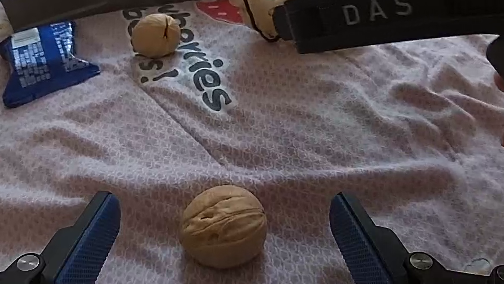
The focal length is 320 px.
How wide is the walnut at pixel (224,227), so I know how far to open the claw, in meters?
0.033
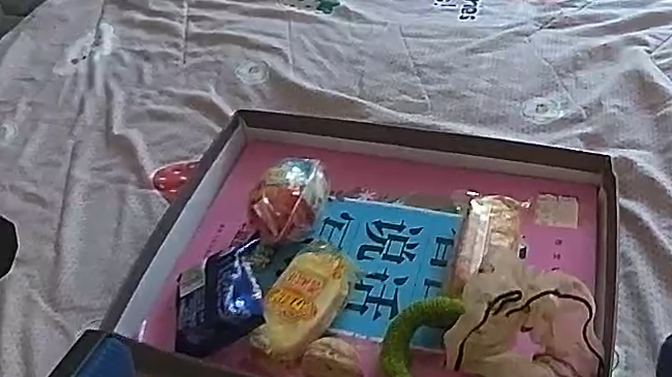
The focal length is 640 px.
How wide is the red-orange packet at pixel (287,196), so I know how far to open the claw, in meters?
0.047
